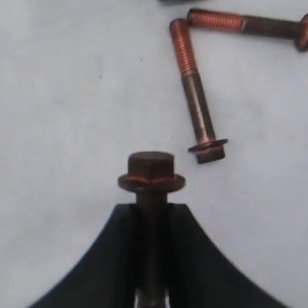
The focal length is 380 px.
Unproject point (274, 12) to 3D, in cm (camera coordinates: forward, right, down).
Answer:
(22.0, 7.0, -8.3)

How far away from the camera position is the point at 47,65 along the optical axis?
19.1 centimetres

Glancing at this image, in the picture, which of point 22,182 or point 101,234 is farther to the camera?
point 22,182

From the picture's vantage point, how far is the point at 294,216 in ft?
0.724

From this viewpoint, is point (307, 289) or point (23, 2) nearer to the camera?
point (23, 2)

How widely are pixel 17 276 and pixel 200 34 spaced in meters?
0.157

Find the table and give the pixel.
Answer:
(17, 79)

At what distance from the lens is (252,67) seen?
21.7cm

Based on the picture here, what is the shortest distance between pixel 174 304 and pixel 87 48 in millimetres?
140

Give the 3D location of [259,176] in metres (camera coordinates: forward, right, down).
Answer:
(0.217, 0.059, 0.012)

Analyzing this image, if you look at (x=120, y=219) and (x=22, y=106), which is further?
(x=22, y=106)

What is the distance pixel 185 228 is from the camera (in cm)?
9.9

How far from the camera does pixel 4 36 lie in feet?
0.612

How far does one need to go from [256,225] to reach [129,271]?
142 mm

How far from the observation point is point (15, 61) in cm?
18.7

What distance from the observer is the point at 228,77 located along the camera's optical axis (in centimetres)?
21.3

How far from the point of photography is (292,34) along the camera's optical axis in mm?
214

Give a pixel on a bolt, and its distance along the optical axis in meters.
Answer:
(152, 174), 0.104 meters

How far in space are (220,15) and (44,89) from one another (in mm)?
102
